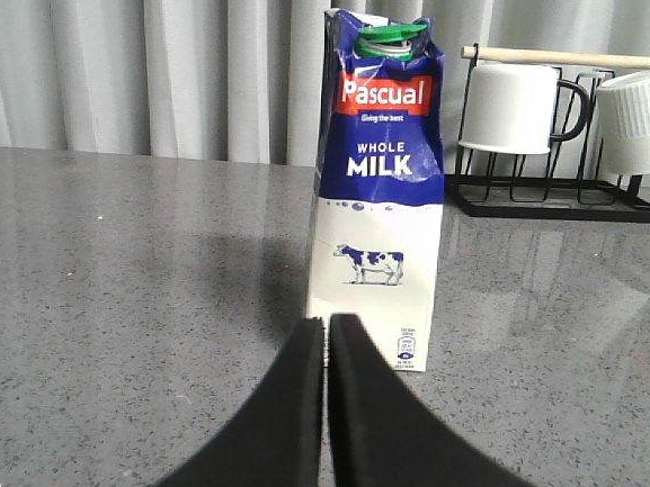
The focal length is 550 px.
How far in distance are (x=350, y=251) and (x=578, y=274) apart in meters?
0.278

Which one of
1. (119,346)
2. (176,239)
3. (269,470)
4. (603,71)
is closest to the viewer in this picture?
(269,470)

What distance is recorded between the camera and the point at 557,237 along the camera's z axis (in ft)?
1.854

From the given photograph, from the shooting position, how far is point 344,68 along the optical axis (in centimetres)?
26.5

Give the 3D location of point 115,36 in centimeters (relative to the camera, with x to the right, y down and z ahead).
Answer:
(-27.9, -27.6, 73.5)

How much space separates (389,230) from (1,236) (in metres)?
0.367

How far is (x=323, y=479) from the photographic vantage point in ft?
0.866

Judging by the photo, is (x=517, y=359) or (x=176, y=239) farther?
(x=176, y=239)

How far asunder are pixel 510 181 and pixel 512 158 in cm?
4.7

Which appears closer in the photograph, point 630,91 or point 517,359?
point 517,359

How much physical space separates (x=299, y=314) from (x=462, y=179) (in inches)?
15.98

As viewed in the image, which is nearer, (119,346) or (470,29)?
(119,346)

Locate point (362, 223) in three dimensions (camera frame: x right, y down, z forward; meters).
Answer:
(0.020, -0.011, 0.289)

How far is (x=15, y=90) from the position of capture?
0.745 metres

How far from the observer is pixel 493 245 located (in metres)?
0.536

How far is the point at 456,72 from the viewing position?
734 millimetres

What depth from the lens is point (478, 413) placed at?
0.995 feet

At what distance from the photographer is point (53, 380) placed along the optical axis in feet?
1.015

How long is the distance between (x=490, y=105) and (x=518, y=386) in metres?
0.338

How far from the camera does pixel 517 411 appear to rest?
0.307m

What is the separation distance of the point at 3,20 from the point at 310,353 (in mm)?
801

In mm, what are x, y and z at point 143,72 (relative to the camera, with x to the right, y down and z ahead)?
(-246, -233, 749)

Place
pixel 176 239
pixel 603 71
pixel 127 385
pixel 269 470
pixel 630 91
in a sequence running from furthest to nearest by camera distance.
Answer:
1. pixel 603 71
2. pixel 630 91
3. pixel 176 239
4. pixel 127 385
5. pixel 269 470
